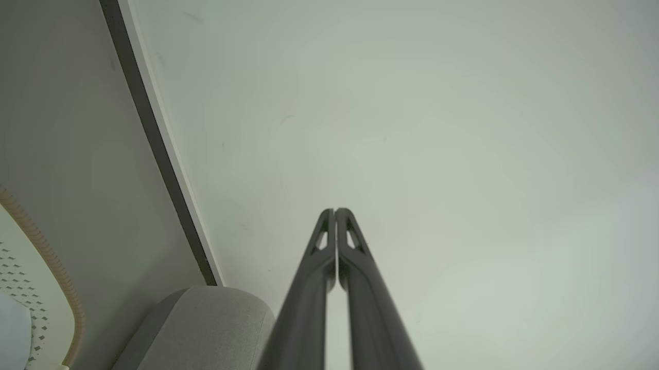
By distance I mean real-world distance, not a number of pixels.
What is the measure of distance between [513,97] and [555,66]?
0.323ft

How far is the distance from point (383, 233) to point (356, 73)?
1.528 ft

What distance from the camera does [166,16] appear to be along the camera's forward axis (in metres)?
0.51

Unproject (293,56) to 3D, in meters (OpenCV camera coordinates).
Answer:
(-0.077, -0.302, 0.542)

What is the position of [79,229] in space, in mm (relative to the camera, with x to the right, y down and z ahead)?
(-491, 68, 471)

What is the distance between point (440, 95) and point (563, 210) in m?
0.53

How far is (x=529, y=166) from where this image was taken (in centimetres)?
64.8

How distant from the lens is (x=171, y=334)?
56.3 cm

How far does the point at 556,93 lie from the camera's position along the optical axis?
1.812 ft

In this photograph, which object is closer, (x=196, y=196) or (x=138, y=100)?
(x=138, y=100)

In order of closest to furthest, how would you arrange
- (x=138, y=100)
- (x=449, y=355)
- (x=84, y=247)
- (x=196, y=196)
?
(x=84, y=247) → (x=138, y=100) → (x=196, y=196) → (x=449, y=355)

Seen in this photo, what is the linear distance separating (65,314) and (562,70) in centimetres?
100.3

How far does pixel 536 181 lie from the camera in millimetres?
669

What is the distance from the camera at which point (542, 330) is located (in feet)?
3.36

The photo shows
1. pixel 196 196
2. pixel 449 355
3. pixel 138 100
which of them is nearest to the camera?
pixel 138 100

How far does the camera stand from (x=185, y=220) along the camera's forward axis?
780mm

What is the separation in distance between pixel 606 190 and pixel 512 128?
1.215 feet

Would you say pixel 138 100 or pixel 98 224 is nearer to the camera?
pixel 98 224

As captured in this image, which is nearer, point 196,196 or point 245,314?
point 245,314

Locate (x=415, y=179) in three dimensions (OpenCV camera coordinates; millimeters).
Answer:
(234, -43, 686)

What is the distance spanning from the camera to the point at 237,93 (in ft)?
1.92

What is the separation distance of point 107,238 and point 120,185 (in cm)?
12.3

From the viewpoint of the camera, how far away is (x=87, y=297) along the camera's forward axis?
48.7cm
